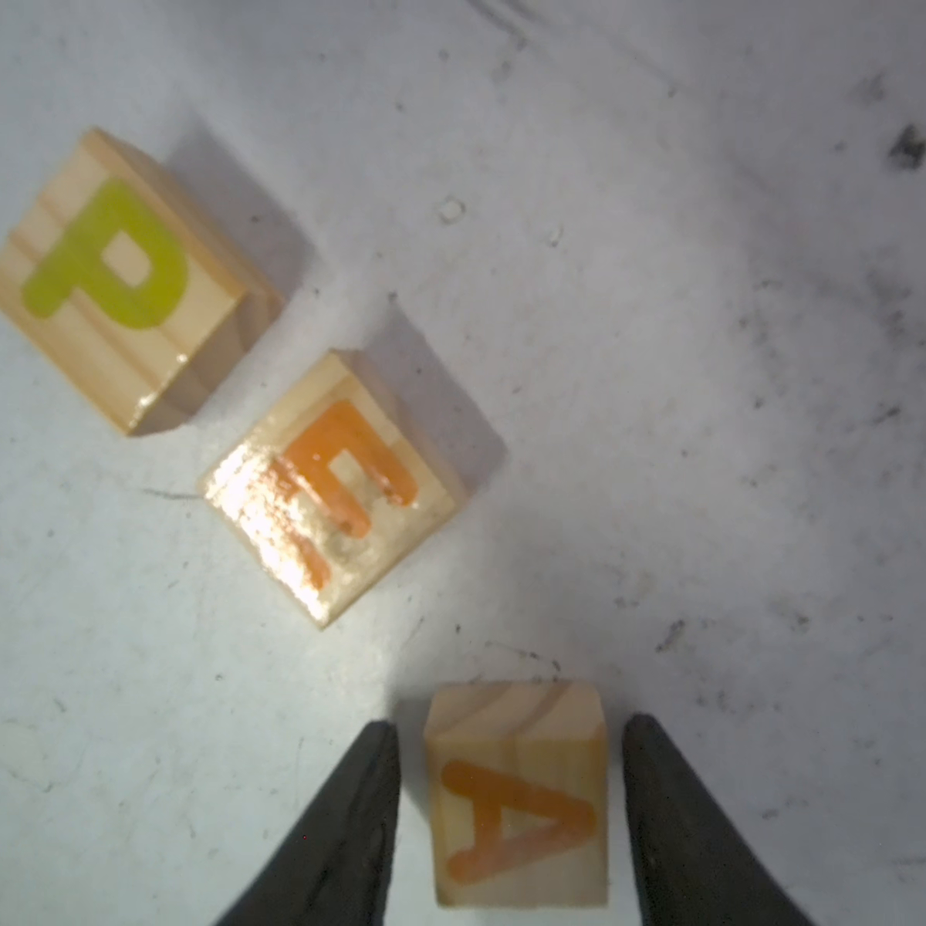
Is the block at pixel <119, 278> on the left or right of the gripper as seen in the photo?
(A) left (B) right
A
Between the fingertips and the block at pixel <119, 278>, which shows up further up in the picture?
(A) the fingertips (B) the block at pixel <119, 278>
B
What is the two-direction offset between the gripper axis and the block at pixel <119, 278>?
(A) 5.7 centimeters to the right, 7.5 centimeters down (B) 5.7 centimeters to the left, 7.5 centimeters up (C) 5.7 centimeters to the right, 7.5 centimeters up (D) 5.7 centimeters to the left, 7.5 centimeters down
B
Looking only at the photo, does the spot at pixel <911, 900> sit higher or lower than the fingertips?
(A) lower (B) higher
A
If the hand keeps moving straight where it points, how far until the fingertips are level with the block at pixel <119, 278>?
1.5 centimeters
